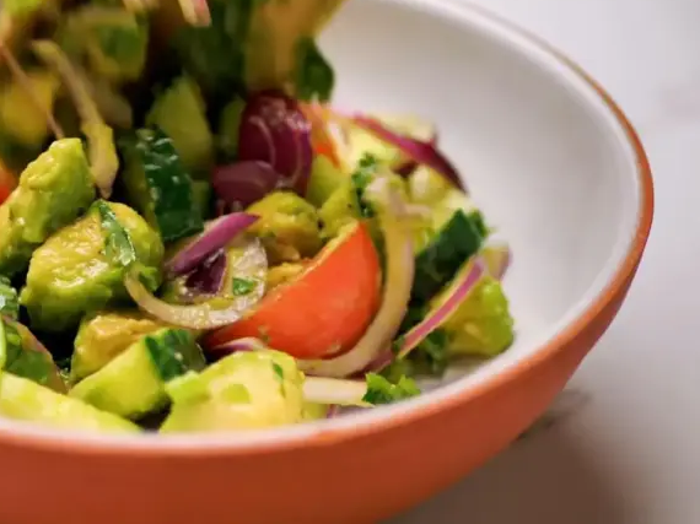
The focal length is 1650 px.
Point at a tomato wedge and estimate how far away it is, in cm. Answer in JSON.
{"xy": [318, 302], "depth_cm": 37.9}
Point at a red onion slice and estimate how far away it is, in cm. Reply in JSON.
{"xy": [391, 287], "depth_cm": 39.4}
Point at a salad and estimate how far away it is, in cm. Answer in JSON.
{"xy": [155, 217], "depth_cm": 39.1}
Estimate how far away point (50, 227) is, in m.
0.39
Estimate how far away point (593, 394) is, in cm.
40.6
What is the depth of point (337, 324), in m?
0.38
